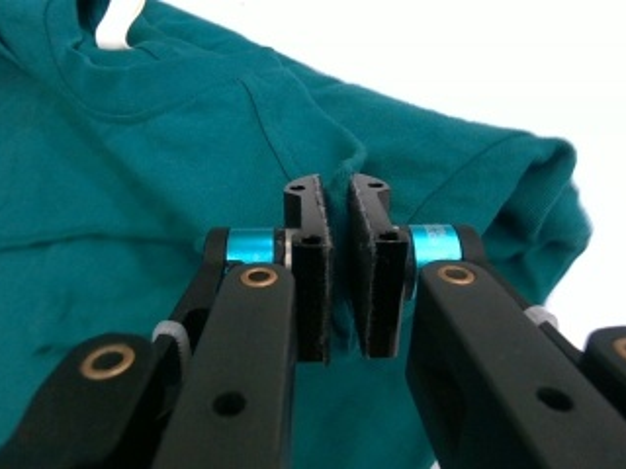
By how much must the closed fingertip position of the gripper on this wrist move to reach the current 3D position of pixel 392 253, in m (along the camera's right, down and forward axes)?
(0.011, -0.003, -0.027)

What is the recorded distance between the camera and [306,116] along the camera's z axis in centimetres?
17.0

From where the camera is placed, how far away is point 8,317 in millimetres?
178

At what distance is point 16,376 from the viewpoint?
0.534 ft

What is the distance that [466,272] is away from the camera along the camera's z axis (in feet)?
0.248

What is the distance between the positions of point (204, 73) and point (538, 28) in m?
0.165

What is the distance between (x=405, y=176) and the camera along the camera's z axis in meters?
0.146

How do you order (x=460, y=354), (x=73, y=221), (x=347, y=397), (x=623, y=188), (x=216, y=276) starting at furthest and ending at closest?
(x=73, y=221) → (x=623, y=188) → (x=347, y=397) → (x=216, y=276) → (x=460, y=354)

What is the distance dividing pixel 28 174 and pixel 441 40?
0.736 ft

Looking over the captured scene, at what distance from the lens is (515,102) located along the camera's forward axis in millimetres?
190

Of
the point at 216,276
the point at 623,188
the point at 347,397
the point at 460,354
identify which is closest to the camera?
the point at 460,354

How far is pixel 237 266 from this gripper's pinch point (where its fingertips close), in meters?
0.040

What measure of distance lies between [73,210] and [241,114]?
9.5 centimetres

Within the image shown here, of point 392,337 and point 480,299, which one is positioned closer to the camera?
point 480,299

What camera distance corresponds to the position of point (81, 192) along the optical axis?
0.665ft

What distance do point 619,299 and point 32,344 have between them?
218mm

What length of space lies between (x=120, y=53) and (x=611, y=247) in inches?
8.94

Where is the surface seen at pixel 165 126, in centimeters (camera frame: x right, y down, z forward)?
(-6.6, -4.8, 18.7)

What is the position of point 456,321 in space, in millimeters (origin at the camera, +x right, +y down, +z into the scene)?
(21, 13, 64)

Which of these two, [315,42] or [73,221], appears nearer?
[73,221]

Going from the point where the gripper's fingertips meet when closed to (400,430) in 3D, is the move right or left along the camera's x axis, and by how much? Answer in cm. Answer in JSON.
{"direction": "right", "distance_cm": 1.9}

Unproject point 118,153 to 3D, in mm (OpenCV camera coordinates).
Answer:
(-89, -37, 191)

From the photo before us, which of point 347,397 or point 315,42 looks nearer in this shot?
point 347,397

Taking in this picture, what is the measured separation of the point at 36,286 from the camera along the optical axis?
0.184 metres

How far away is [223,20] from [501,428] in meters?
0.278

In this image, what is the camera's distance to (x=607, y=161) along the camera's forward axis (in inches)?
6.62

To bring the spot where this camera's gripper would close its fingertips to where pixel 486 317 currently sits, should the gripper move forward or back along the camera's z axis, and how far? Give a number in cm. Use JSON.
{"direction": "back", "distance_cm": 4.8}
